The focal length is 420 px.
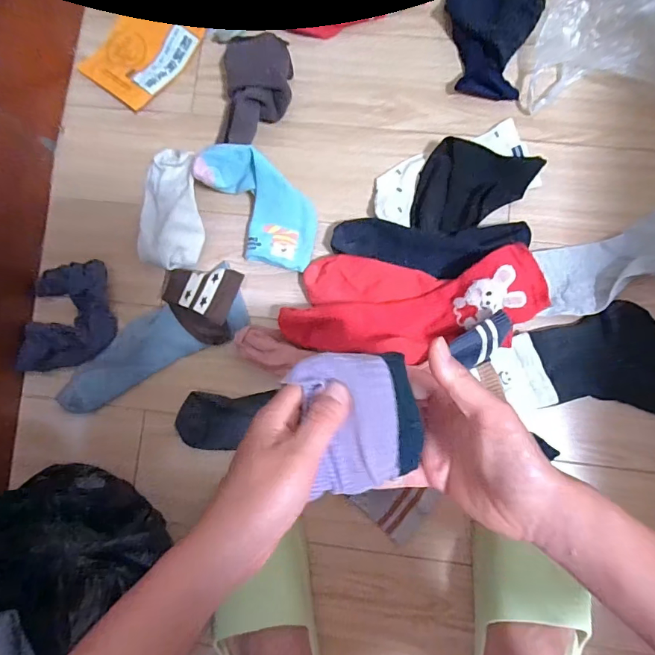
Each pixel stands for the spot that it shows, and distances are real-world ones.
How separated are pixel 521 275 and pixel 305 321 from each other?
0.757 feet

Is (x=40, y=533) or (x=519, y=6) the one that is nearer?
(x=40, y=533)

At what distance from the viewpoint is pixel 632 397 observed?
46.3 centimetres

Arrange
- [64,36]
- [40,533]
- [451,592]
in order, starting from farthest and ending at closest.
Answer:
[64,36]
[451,592]
[40,533]

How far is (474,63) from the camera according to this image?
495 mm

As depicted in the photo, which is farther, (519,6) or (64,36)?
(64,36)

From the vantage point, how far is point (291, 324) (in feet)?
1.507

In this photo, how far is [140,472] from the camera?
1.608ft

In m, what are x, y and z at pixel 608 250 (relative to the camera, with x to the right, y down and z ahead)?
(0.320, -0.088, 0.478)

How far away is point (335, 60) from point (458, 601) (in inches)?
25.53

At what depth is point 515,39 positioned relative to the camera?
47.8 cm

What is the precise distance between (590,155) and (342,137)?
11.61 inches

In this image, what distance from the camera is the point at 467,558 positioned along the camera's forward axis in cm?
46.1

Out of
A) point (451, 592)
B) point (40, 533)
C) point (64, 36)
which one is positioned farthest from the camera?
point (64, 36)

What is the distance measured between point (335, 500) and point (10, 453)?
385 mm

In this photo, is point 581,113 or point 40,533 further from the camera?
point 581,113

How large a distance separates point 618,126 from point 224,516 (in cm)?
58.2

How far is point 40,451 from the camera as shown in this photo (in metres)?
0.532

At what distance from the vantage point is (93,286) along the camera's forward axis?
491mm

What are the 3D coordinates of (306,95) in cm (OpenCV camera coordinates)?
(-2.6, -28.8, 52.2)

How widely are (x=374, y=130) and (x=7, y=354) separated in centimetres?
50.9

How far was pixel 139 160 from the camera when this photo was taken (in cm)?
52.6

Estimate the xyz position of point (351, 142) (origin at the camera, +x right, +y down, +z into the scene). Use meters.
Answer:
(0.030, -0.227, 0.518)
